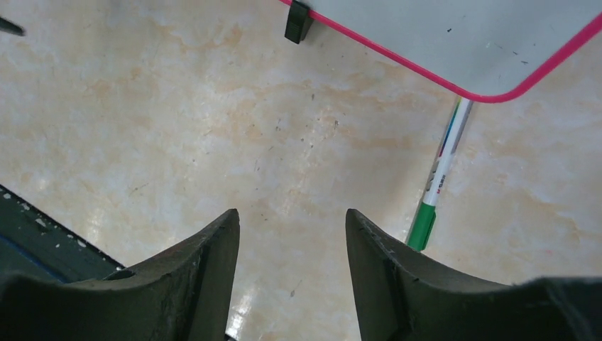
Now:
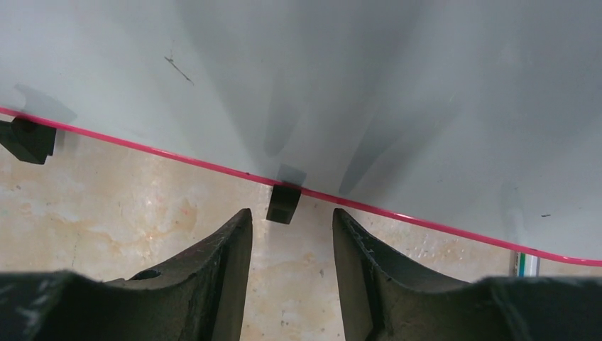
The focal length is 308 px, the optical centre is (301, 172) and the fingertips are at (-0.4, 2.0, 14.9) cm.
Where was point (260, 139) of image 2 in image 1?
out of view
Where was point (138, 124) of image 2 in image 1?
out of view
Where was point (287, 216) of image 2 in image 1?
[299, 37]
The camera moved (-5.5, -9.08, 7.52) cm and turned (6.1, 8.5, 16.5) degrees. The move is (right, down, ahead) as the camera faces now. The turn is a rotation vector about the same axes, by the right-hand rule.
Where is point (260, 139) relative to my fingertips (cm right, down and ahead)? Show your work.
Same point in image 1: out of view, so can't triangulate
Estimated depth ~ 13.4 cm
Right of the camera = (x - centre x) * depth / focal length = (260 - 301) * 13.4 / 308 = -1.8 cm
Down from the camera = (y - centre y) * depth / focal length = (139 - 172) * 13.4 / 308 = -1.4 cm
From the fingertips = (right, down, depth) - fingertips = (-1.8, -1.4, 13.4) - (-0.4, 2.0, 14.9) = (-1.4, -3.4, -1.5) cm
Between the fingers? no
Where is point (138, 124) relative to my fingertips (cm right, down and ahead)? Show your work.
Same point in image 1: out of view, so can't triangulate
Estimated depth ~ 14.5 cm
Right of the camera = (x - centre x) * depth / focal length = (138 - 301) * 14.5 / 308 = -7.7 cm
Down from the camera = (y - centre y) * depth / focal length = (124 - 172) * 14.5 / 308 = -2.3 cm
From the fingertips = (right, down, depth) - fingertips = (-7.7, -2.3, 14.5) - (-0.4, 2.0, 14.9) = (-7.3, -4.3, -0.4) cm
Between the fingers? no
